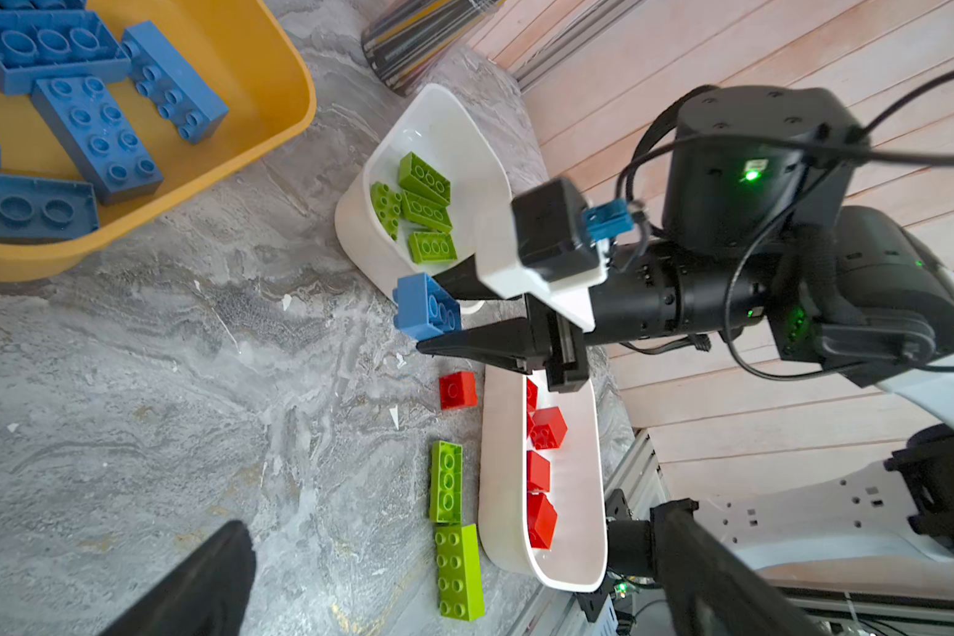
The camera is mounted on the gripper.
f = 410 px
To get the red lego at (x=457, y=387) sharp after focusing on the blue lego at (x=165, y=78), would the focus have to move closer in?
no

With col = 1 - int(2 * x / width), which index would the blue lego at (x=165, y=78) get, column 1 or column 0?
column 1

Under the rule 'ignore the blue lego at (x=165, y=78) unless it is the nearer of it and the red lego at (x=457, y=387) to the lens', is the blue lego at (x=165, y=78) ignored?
no

